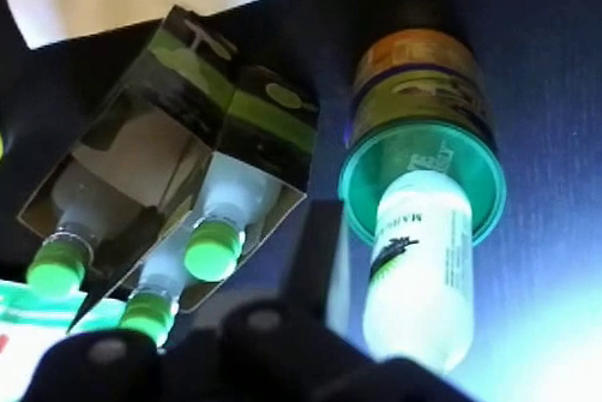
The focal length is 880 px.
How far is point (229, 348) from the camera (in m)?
0.110
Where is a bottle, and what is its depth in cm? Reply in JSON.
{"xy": [419, 312], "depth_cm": 36.3}
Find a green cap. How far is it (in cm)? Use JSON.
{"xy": [210, 258], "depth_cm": 42.6}
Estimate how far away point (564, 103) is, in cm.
57.6
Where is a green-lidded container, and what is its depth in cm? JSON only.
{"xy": [419, 102], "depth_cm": 45.4}
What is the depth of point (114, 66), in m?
0.555
